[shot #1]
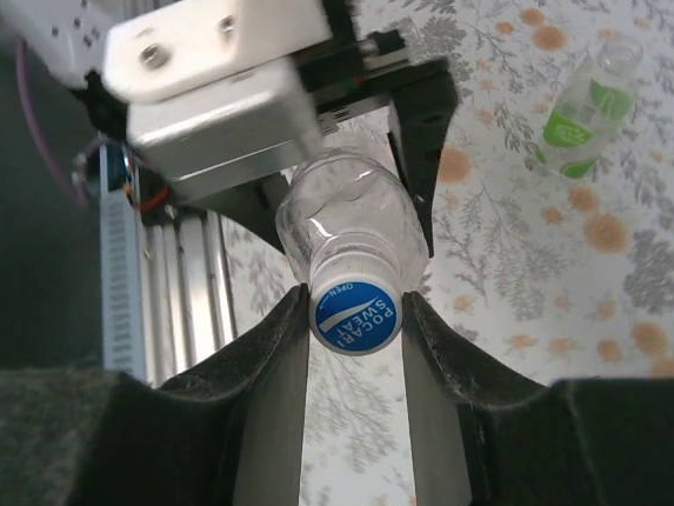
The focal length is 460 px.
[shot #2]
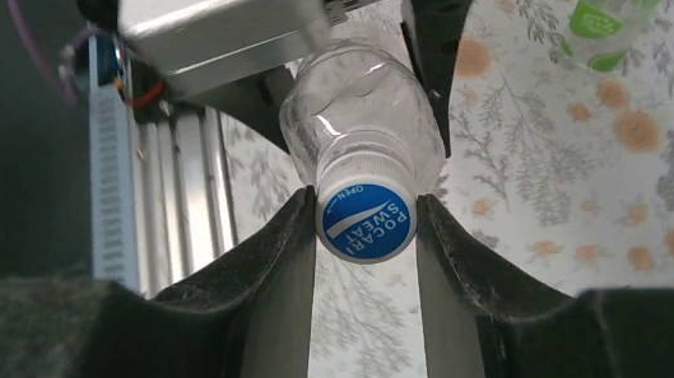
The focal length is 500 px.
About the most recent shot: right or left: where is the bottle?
Right.

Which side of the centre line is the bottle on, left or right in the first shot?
Right.

